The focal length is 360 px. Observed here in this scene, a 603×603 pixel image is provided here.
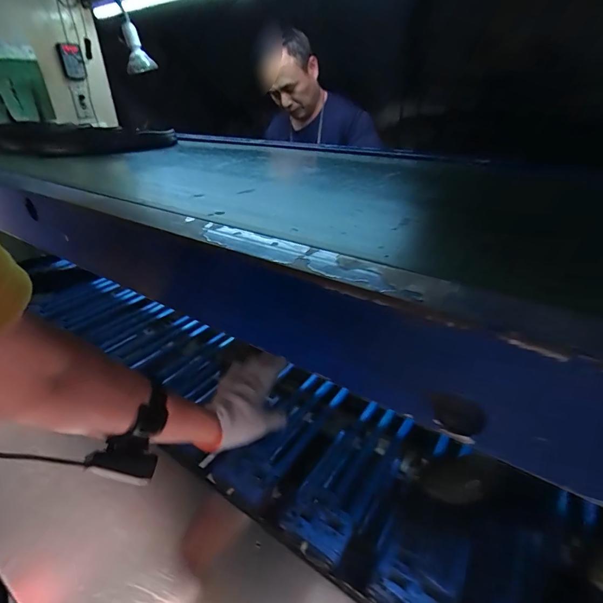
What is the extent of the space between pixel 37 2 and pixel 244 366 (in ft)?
4.59

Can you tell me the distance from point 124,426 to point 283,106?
3.750 ft

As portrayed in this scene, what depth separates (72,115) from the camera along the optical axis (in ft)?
4.24

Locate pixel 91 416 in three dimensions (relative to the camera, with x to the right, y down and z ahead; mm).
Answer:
(-212, 116, 366)

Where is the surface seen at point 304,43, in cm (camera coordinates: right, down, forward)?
(0.9, -80.7, 113.5)

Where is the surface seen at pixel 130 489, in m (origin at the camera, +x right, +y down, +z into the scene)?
(-0.248, 0.272, 0.524)

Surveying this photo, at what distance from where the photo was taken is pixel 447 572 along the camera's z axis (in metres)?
0.47

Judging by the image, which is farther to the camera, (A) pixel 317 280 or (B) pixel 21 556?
(B) pixel 21 556

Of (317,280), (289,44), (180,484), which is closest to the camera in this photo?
(317,280)

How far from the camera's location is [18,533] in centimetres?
45.8

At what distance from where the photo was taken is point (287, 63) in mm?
1113

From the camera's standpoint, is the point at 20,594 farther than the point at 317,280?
Yes

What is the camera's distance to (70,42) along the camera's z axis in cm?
118.6

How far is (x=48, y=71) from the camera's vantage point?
3.995 feet

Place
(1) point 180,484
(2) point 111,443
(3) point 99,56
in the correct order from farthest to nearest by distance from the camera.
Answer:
(3) point 99,56
(1) point 180,484
(2) point 111,443

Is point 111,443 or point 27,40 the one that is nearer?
point 111,443

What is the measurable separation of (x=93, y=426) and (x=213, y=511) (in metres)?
0.23

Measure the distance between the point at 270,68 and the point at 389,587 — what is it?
4.541 feet

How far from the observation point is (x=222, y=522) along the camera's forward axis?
0.49 metres

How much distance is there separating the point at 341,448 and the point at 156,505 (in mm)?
475

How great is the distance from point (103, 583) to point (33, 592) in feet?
0.25

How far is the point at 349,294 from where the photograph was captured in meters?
0.21

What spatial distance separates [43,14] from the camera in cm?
115.8
